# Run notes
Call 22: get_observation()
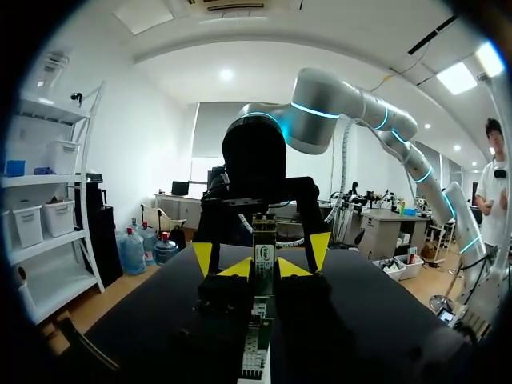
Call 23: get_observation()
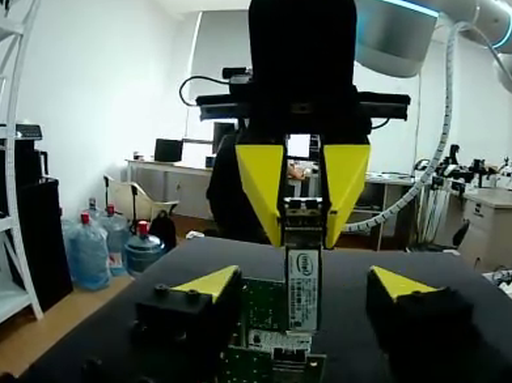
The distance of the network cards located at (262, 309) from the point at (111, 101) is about 259 cm.
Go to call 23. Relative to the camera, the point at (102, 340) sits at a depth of 27 cm.
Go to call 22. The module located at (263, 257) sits 10 cm from the camera.
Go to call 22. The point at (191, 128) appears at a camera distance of 293 cm.
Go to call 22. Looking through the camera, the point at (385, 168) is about 276 cm away.
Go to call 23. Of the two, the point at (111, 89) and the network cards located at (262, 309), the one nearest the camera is the network cards located at (262, 309).
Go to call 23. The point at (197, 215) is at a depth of 327 cm.
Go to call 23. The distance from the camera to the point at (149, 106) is 283 cm.
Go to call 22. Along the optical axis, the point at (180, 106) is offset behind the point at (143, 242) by 128 cm.
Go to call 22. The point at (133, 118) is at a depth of 156 cm.
